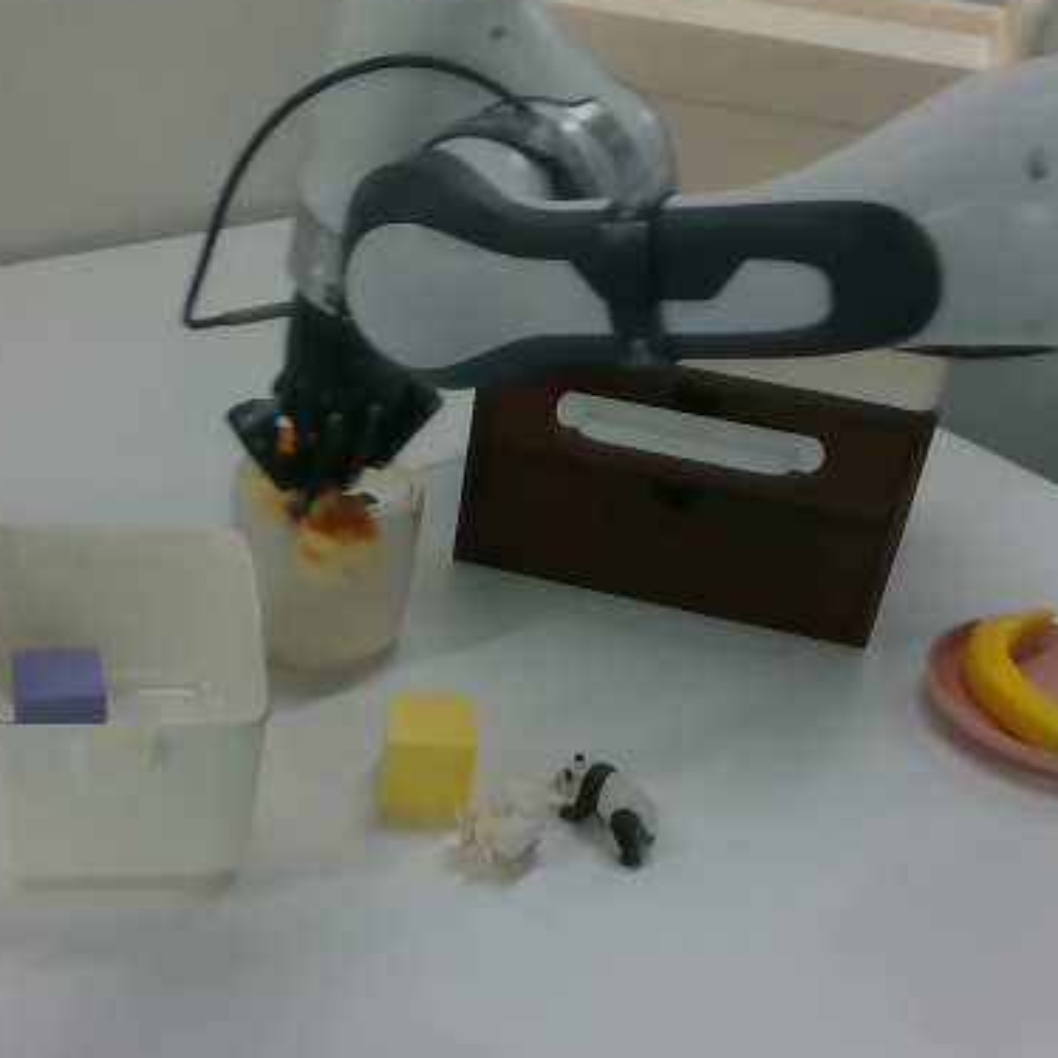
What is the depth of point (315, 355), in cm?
91.3
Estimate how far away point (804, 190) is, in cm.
64.8
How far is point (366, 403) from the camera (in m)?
0.964
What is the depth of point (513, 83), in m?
0.773
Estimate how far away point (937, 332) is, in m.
0.656
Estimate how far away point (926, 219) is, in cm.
63.0
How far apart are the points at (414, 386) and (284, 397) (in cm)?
8.8
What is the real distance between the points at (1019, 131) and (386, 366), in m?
0.369
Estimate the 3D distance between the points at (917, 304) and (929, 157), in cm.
5.3
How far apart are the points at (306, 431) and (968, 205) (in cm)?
42.4
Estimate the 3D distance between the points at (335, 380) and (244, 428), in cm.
6.2
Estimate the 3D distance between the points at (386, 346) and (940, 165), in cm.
23.9
